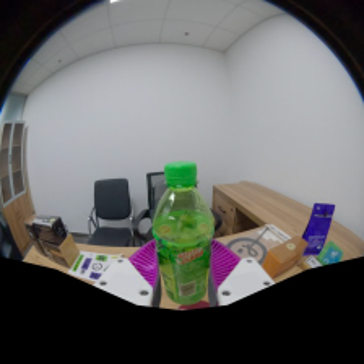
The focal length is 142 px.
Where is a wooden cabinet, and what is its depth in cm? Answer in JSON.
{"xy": [261, 206], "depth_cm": 74.6}
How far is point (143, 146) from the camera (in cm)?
148.4
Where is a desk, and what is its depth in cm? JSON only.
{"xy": [117, 250], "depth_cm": 42.5}
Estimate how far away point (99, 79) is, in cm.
115.8
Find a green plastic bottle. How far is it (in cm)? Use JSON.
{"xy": [183, 228], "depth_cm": 9.6}
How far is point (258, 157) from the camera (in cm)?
121.9
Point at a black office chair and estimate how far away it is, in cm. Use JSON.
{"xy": [111, 209], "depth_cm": 118.7}
